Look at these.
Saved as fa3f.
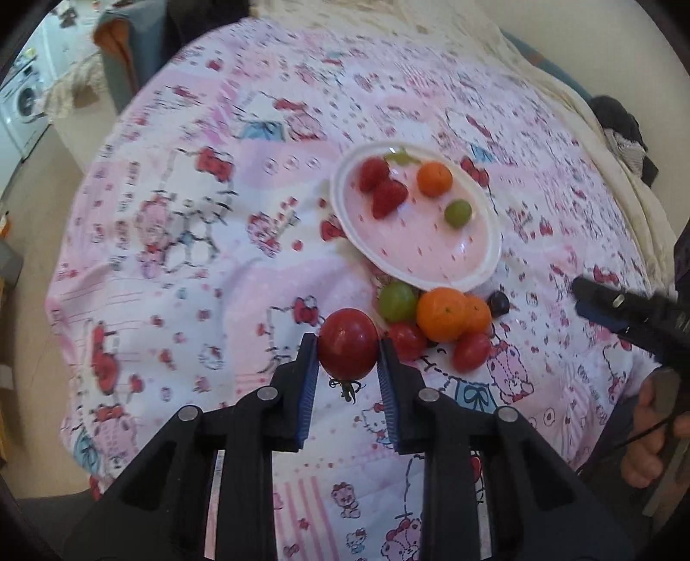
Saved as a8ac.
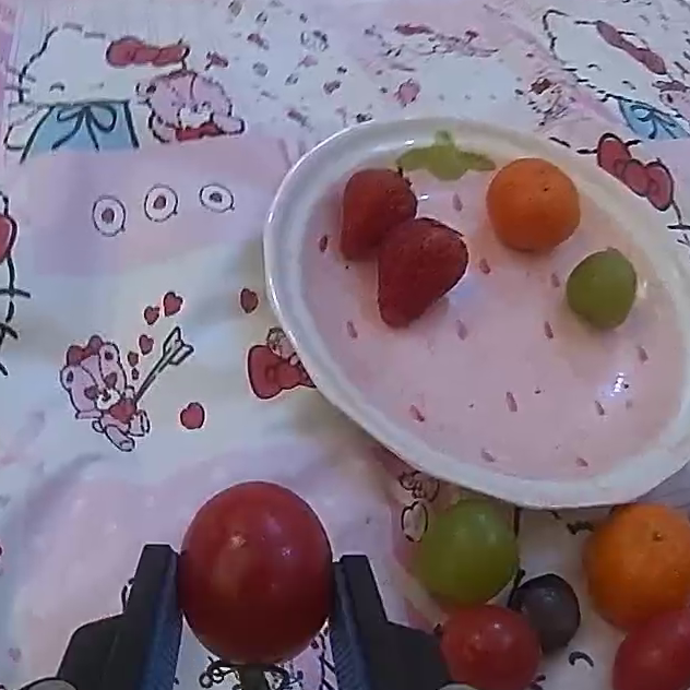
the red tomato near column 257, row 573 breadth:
0.027 meters
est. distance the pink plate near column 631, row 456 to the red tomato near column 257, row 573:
0.178 meters
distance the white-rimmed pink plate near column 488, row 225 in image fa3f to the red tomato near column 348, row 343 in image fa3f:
0.254 meters
